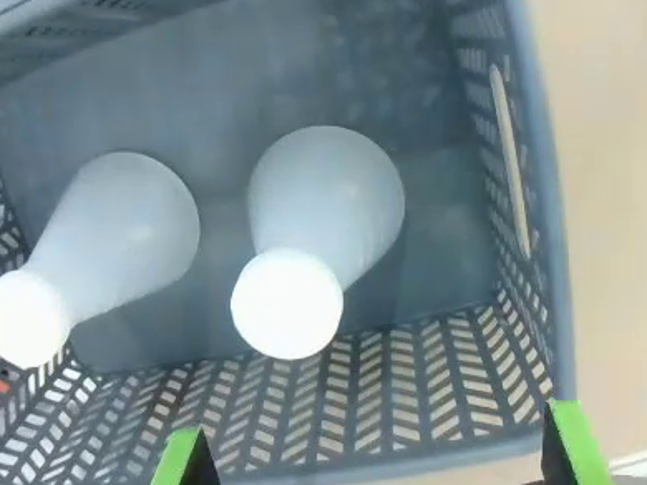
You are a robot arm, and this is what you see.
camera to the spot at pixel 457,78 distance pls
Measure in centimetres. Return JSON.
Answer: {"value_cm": 30.5}
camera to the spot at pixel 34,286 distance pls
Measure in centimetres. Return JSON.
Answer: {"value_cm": 21.8}
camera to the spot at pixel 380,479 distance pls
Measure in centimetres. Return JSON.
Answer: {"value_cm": 24.4}
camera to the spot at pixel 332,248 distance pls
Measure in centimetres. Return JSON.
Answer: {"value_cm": 24.1}
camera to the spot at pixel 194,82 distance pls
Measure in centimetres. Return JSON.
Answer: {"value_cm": 31.7}
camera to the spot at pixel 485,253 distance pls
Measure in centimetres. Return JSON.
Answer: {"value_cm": 33.6}
